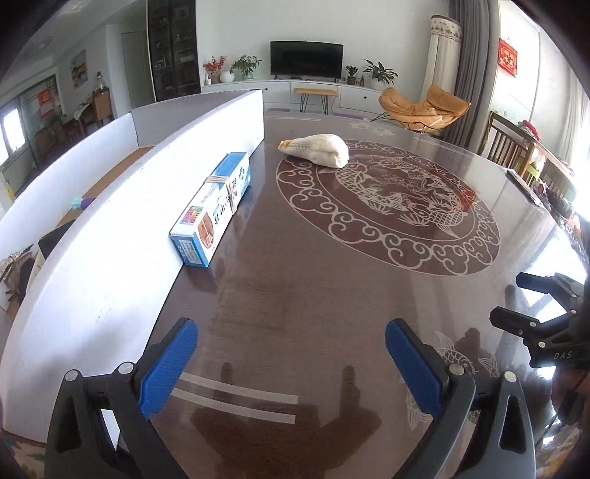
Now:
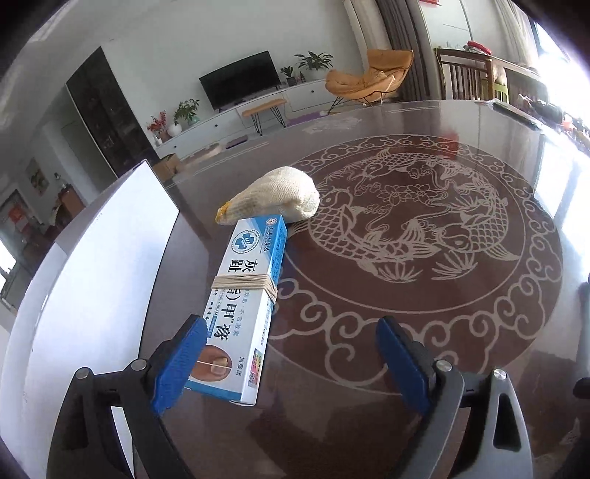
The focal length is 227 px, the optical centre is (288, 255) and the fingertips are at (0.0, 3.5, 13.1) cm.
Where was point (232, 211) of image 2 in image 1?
[292, 144]
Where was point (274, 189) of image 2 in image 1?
[327, 142]
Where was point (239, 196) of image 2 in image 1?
[301, 139]
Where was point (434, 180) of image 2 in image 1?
[422, 184]
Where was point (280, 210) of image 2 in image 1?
[324, 155]
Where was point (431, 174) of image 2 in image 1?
[423, 180]
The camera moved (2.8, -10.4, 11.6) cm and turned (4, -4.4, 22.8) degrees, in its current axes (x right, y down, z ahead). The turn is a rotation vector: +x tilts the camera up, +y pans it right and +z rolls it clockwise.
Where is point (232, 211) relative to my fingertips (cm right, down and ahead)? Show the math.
Match in image 1: (292, 144)
Lens distortion: too large to triangulate
Depth by eye ≈ 24.6 cm
Right of the camera ≈ -6.3 cm
Down from the camera ≈ -4.9 cm
From the fingertips = (right, down, depth) - fingertips = (-6.3, -4.9, 24.6) - (0.0, 3.5, 13.1) = (-6.3, -8.4, 11.5) cm
Is that point where the fingertips would close? no
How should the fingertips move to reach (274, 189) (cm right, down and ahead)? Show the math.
Match in image 1: (327, 142)
Lens distortion: too large to triangulate
Depth by eye ≈ 21.7 cm
Right of the camera ≈ -1.4 cm
Down from the camera ≈ -6.5 cm
From the fingertips = (right, down, depth) - fingertips = (-1.4, -6.5, 21.7) - (0.0, 3.5, 13.1) = (-1.4, -10.0, 8.6) cm
Is that point where the fingertips would close? no
